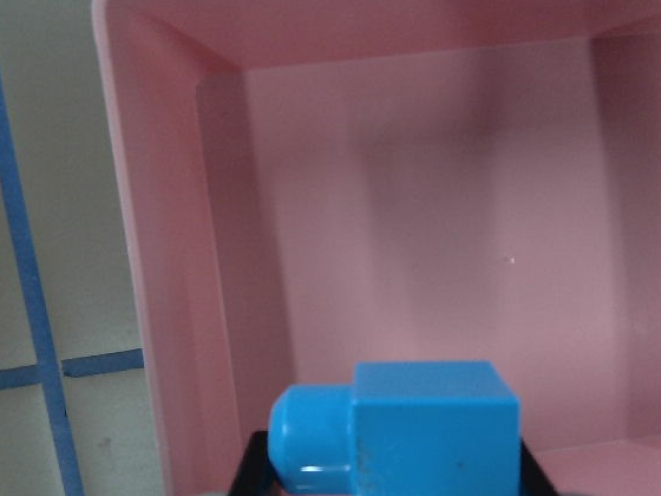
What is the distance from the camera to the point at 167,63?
235mm

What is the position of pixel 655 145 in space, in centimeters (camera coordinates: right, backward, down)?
(17.4, -28.8, -5.5)

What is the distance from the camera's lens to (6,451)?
29.4cm

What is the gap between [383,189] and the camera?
0.933 ft

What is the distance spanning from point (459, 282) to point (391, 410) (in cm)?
16.9

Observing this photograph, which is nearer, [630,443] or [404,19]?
[404,19]

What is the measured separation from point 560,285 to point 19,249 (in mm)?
285

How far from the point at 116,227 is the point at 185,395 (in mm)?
112

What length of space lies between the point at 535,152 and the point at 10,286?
0.928 ft

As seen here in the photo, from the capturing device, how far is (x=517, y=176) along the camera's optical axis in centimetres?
28.7

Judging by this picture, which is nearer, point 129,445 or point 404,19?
point 404,19

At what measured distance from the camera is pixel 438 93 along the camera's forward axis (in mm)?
283

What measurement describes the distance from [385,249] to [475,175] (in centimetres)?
6.1

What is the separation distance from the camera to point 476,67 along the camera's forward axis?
283 mm

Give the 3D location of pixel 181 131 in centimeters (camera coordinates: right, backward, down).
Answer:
(-6.7, -25.1, -5.3)

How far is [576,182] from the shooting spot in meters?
0.288

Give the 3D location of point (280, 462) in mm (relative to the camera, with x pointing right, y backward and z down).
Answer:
(-13, -138, 54)

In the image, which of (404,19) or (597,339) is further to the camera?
(597,339)

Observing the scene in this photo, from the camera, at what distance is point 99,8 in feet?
0.592

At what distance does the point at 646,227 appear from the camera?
0.954 ft

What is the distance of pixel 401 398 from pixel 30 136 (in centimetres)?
24.6
